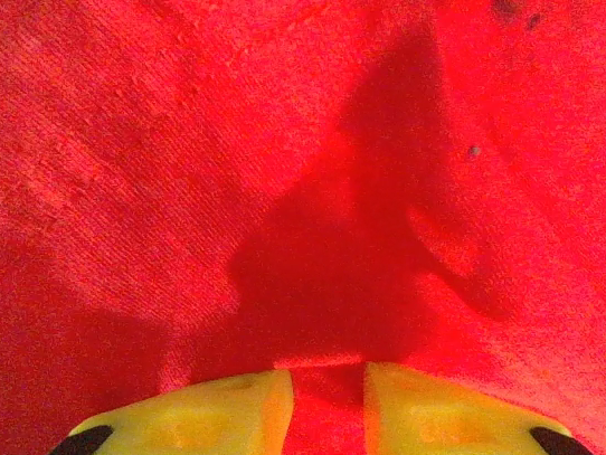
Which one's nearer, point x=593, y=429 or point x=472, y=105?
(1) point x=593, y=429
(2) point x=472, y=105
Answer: (2)
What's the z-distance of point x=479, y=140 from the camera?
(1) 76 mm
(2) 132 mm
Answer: (1)
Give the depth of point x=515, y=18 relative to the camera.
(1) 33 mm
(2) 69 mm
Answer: (2)
